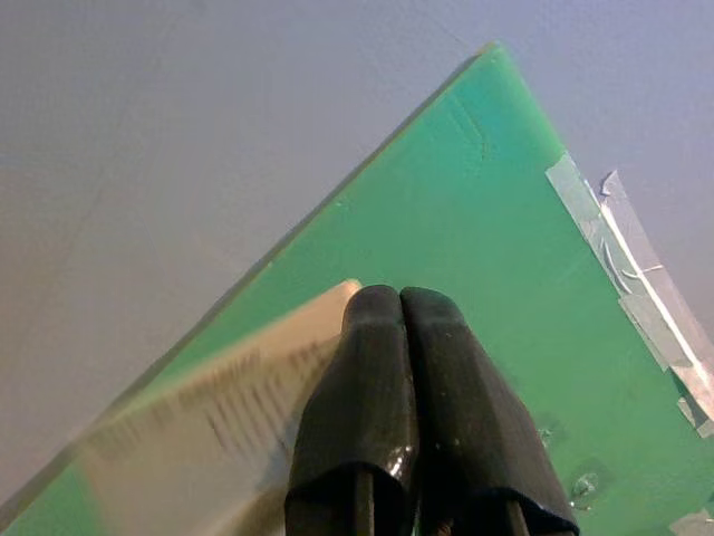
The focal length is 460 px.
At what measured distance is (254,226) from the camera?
10.95 inches

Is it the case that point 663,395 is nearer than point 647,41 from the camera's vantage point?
No

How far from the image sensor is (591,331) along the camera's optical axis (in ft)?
1.295

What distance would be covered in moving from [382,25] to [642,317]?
0.336 meters

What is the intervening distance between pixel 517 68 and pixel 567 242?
137mm

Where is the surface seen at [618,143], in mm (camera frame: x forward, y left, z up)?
(328, -186, 90)

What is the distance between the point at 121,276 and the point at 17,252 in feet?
0.171

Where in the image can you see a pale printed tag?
(222, 413)

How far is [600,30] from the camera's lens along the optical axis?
0.290m

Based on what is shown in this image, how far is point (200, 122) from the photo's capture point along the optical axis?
25.0 cm

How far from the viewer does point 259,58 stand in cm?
24.7

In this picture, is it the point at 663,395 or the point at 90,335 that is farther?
the point at 663,395

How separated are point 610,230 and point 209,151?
0.301m

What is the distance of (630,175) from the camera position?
343mm

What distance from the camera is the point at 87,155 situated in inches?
9.46

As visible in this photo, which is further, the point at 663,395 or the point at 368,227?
the point at 663,395

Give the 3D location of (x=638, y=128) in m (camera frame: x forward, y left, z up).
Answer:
(0.328, -0.200, 0.100)

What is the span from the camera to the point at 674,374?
1.488 ft
